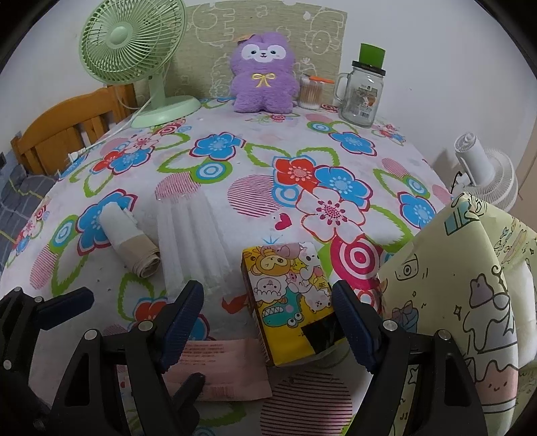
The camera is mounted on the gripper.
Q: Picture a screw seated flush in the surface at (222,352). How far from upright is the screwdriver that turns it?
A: 10°
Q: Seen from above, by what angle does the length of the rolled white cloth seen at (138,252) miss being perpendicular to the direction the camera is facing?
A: 37°
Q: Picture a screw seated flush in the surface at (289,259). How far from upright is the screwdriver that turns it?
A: 4°
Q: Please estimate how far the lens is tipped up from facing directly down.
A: 43°
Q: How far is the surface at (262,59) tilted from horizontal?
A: 46°
